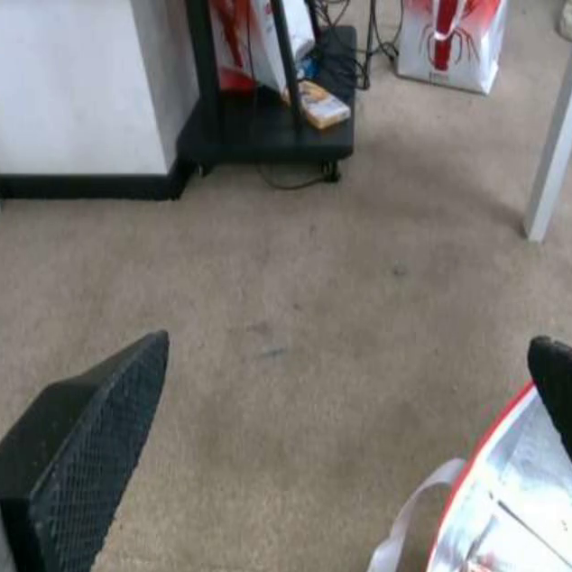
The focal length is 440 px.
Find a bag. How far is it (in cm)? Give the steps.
Location: (450, 37)
Edge pixels: (401, 35), (500, 47)
Size in pixels = sqrt((500 - 401)**2 + (47 - 35)**2) = 100 px
Real size ~ 29.5 cm
Distance = focal length * real size / size in pixels = 440 * 29.5 / 100 = 129.8 cm
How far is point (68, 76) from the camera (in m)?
0.882
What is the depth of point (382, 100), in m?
1.305
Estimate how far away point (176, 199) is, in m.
1.012
